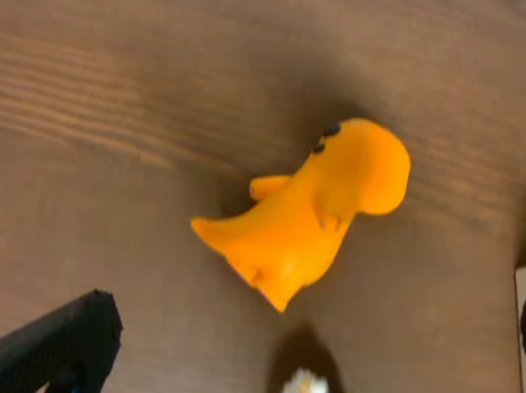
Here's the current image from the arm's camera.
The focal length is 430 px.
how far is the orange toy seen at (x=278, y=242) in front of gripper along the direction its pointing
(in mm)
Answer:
About 129mm, forward only.
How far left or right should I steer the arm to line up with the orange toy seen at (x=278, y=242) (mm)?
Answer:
Close to 21mm to the left.
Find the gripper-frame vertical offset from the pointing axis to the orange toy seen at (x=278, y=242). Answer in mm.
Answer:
Shift 76mm down.
